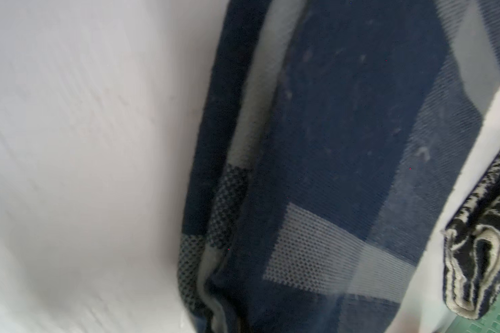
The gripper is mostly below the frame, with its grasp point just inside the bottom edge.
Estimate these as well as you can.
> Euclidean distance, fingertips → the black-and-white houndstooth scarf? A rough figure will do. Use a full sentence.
From the end effector fingertips to the black-and-white houndstooth scarf it is 33 centimeters.
